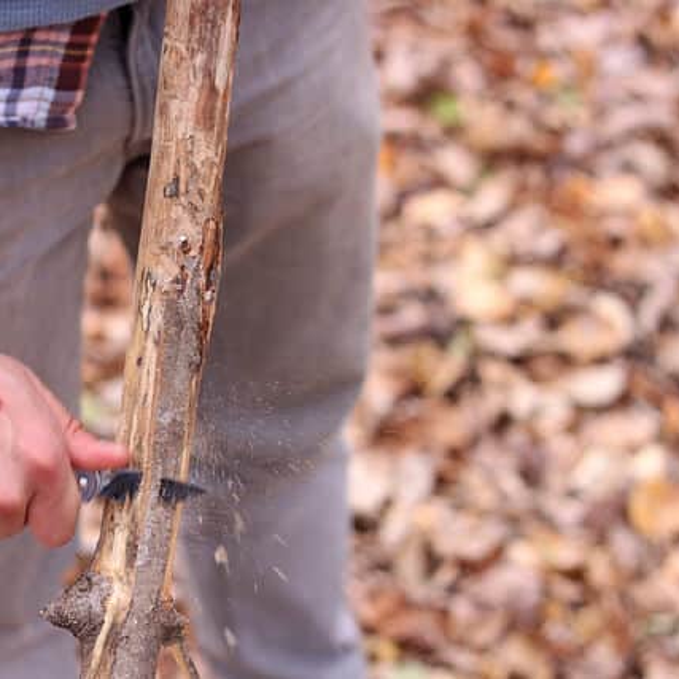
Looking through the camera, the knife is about 36.0 inches away.
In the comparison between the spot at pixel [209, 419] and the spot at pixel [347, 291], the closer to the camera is the spot at pixel [209, 419].
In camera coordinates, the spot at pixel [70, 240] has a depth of 42.3 inches.
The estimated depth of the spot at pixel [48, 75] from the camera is 38.0 inches.
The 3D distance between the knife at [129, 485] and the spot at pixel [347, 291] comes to 12.6 inches.
